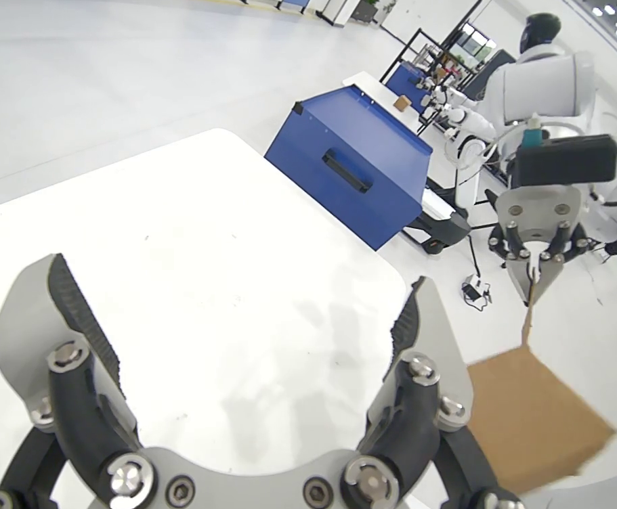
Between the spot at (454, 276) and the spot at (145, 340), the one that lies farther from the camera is the spot at (454, 276).
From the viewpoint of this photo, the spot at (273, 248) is 62.1 centimetres away.
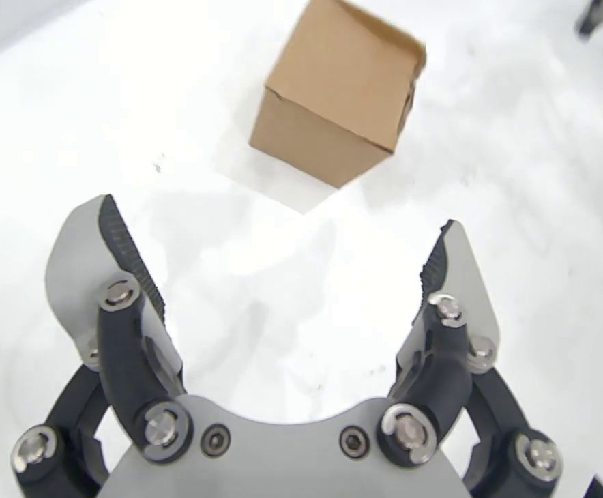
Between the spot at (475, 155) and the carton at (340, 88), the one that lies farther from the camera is the spot at (475, 155).
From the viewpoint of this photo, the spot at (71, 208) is 20.3 centimetres away.
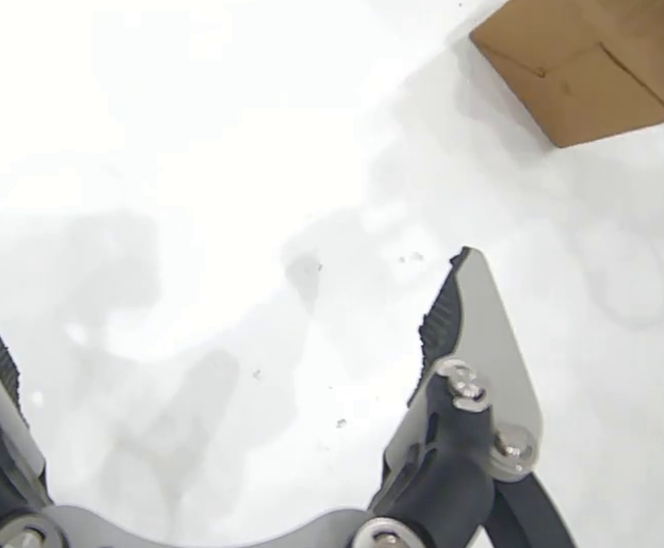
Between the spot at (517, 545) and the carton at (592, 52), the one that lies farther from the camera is the carton at (592, 52).
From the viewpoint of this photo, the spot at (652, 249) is 32.2 centimetres away.
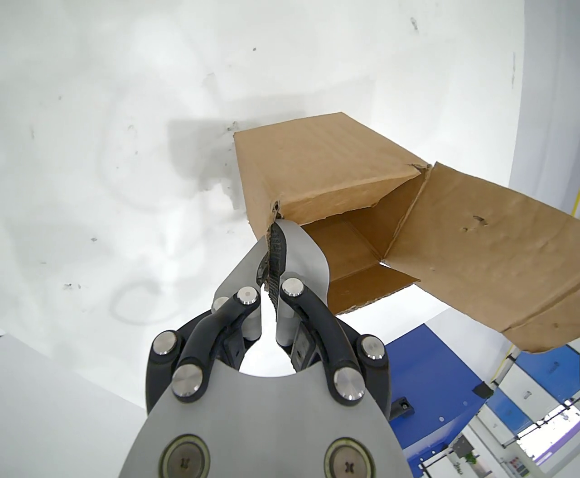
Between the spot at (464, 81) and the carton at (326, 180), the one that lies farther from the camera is the spot at (464, 81).
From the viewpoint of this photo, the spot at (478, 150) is 23.0 centimetres away.
